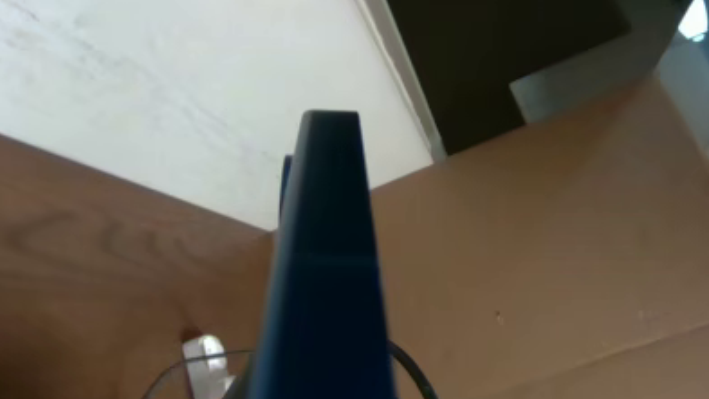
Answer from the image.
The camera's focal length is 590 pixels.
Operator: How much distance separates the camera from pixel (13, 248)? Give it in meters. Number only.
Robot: 0.507
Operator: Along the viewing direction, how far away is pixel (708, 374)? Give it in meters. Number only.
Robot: 0.913
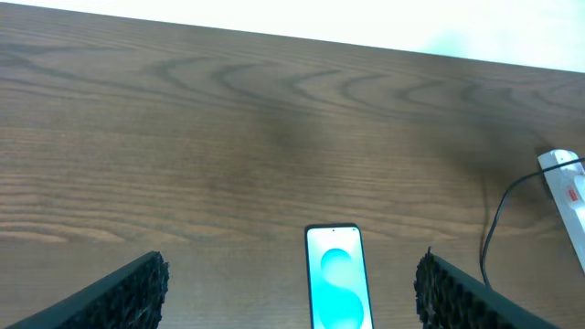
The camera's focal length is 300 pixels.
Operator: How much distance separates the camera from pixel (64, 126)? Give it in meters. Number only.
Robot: 0.392
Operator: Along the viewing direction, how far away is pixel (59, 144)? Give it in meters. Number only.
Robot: 0.381
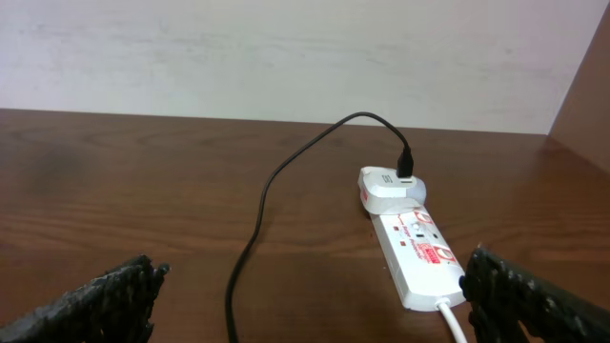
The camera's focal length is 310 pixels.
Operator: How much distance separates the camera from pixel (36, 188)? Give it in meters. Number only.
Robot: 0.382
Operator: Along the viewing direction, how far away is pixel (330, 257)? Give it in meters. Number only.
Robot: 0.317
